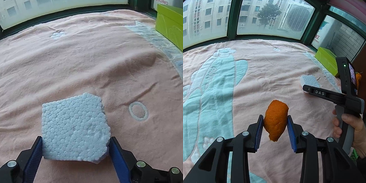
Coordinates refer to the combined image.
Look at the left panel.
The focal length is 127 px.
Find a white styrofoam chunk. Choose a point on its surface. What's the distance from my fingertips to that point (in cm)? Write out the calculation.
Where the fingertips would meet: at (77, 141), depth: about 12.9 cm
White styrofoam chunk: at (75, 129), depth: about 11.0 cm
Ahead = object depth - fingertip depth = 11.0 - 12.9 = -1.9 cm
Right of the fingertips: about -0.2 cm
Down from the fingertips: about -1.6 cm
Total distance = sqrt(ahead^2 + right^2 + down^2) = sqrt((-1.9)^2 + (-0.2)^2 + (-1.6)^2) = 2.5 cm
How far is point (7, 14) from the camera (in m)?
0.322
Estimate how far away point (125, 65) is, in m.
0.182
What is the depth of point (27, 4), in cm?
32.0
